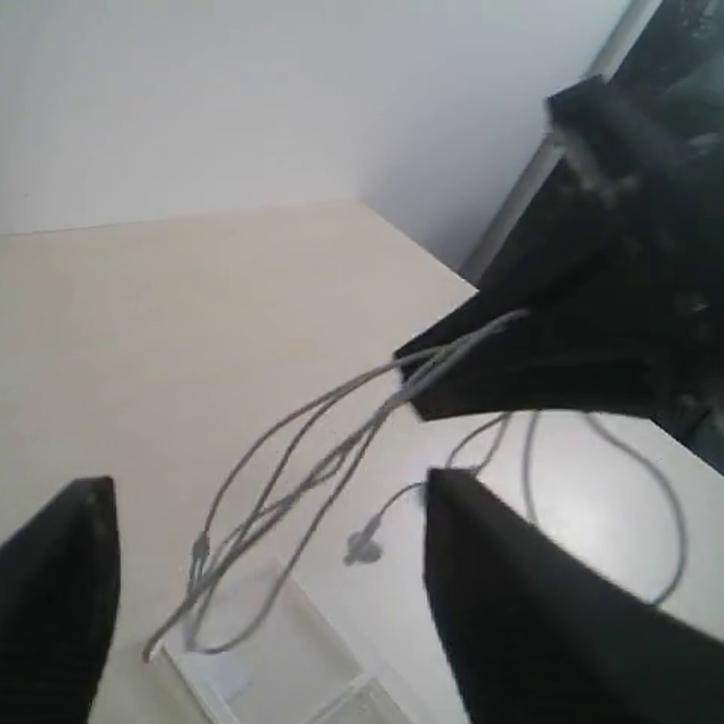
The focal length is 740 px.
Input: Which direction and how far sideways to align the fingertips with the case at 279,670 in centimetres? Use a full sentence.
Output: The left/right gap between the gripper fingers and the case at 279,670 measures 0.9 cm right.
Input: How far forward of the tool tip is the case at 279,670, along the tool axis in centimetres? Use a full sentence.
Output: Depth-wise, along the approach, the case at 279,670 lies in front of the fingers by 24.5 cm.
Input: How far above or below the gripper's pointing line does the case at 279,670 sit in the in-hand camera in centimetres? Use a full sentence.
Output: According to the wrist camera, the case at 279,670 sits relative to the claw's center line at 27.5 cm down.
